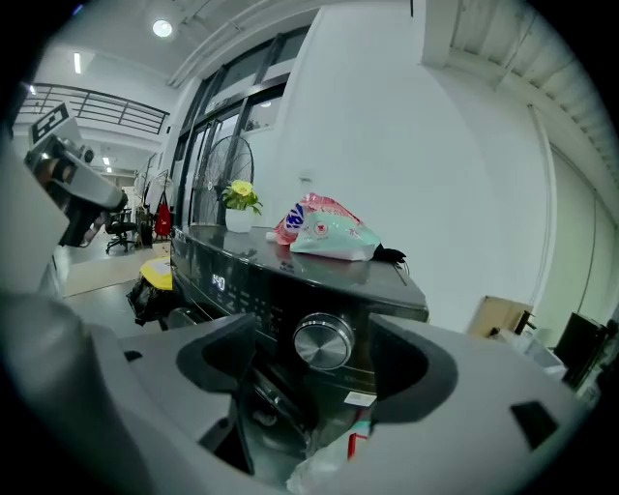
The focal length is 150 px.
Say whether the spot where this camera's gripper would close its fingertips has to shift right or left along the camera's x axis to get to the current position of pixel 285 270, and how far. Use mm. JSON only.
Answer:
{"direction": "left", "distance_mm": 22}

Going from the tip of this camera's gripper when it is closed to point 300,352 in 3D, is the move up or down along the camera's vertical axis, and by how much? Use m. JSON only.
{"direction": "down", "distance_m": 0.066}

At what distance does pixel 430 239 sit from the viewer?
694 millimetres

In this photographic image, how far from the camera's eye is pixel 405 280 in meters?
0.202

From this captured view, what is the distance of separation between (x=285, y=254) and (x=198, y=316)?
219 mm

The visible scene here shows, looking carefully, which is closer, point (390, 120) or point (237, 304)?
point (237, 304)

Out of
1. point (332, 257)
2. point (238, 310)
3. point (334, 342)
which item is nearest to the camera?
point (334, 342)

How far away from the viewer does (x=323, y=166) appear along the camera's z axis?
0.913m

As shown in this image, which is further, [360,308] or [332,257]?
[332,257]

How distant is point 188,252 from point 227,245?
0.107m

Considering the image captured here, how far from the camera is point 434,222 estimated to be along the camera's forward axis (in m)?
0.678

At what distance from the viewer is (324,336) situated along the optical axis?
0.132 meters

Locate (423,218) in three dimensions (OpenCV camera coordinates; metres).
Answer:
(0.653, -0.149, 0.704)

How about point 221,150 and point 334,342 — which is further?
point 221,150

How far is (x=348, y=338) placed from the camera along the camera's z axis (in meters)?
0.129

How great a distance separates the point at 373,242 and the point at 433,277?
78.2 cm

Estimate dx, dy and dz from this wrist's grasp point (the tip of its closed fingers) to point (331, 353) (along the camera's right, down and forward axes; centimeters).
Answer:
(3.0, 5.9, 2.3)

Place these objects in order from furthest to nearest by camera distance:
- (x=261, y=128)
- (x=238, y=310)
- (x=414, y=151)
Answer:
(x=261, y=128) > (x=414, y=151) > (x=238, y=310)

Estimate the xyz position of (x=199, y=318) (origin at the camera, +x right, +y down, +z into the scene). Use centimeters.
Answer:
(-21.3, 14.4, 22.8)

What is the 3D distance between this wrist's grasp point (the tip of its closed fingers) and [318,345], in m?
0.061

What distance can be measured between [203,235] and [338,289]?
12.86 inches

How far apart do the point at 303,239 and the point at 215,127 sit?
3.024 meters

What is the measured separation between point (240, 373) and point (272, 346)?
0.132m

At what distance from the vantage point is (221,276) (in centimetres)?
20.6

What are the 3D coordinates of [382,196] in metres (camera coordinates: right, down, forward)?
(0.435, -0.285, 0.787)

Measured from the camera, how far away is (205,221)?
1.982 meters

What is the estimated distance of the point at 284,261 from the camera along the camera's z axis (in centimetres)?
21.4
